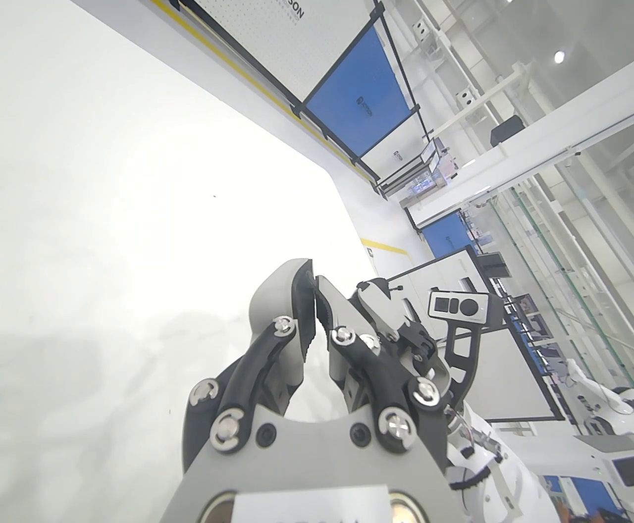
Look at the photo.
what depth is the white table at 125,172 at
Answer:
213mm
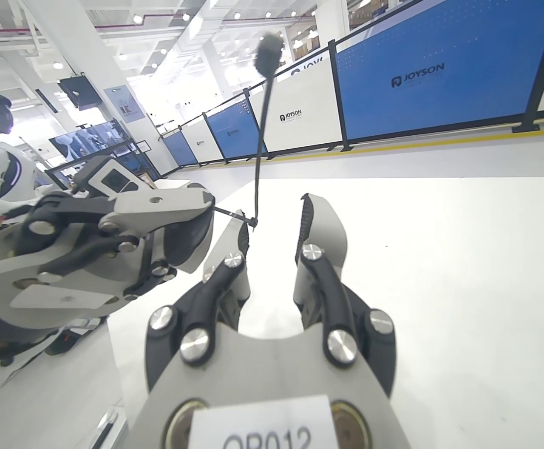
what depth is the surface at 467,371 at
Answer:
162mm
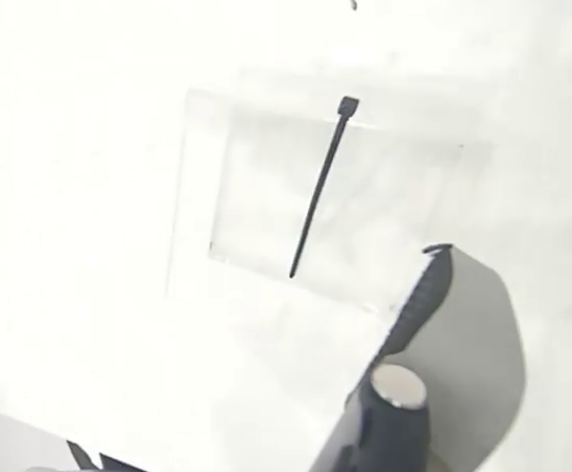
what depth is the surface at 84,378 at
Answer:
308mm
